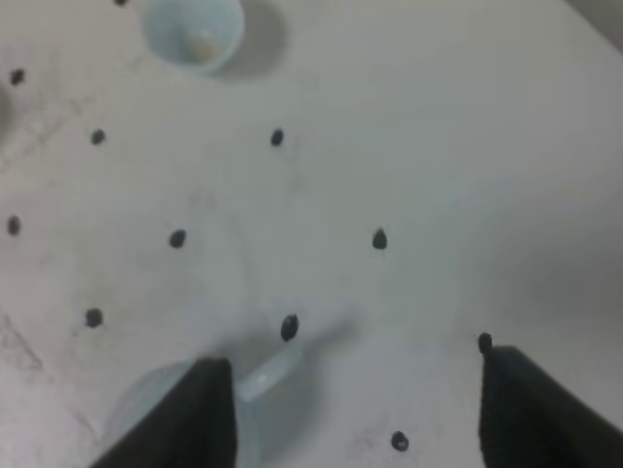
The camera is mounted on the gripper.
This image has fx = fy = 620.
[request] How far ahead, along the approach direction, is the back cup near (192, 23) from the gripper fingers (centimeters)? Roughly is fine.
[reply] 27
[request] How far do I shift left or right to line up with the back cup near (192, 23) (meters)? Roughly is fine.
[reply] left by 0.07
